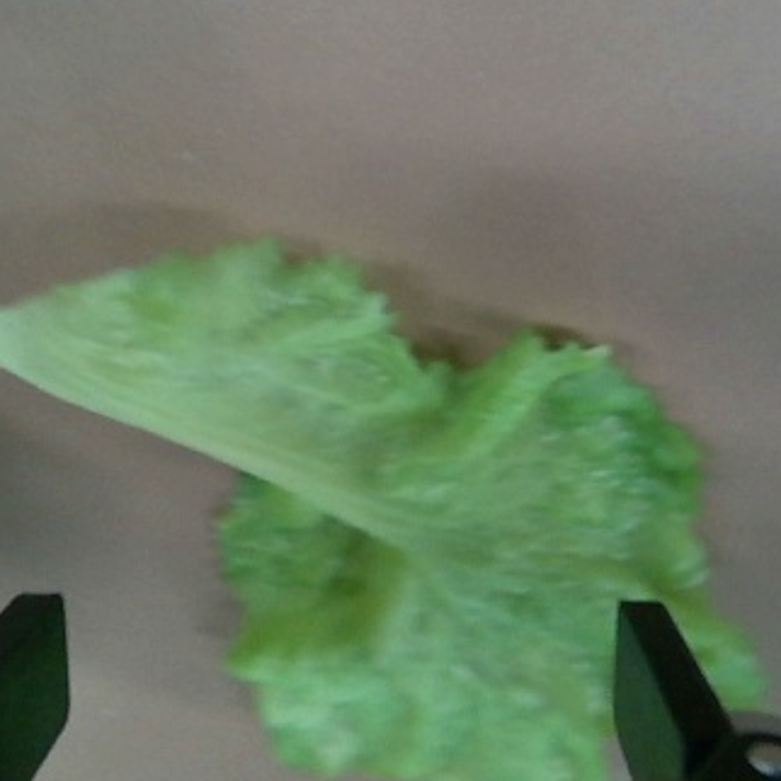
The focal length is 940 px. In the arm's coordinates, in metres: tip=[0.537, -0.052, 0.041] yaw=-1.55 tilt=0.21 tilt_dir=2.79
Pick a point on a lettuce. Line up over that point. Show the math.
Lettuce: pixel (435, 537)
Where the gripper would land: (367, 530)
Offset right in the picture ~ 0.014 m
Offset up in the picture ~ 0.004 m
Picture right, in the arm's axes = (cos(yaw), sin(yaw)) = (cos(-1.55), sin(-1.55)) = (0.021, -1.000)
Picture up, in the arm's axes = (-sin(yaw), cos(yaw)) = (1.000, 0.021)
Move = offset right * picture right + offset up * picture up = 0.014 * (0.021, -1.000) + 0.004 * (1.000, 0.021) = (0.004, -0.014) m
New position = tip + move = (0.537, -0.052) + (0.004, -0.014) = (0.541, -0.066) m
Length of the move = sqrt(0.004**2 + (-0.014)**2) = 0.015 m
Lined up already (within 0.02 m)? 0.015 < 0.02, so yes
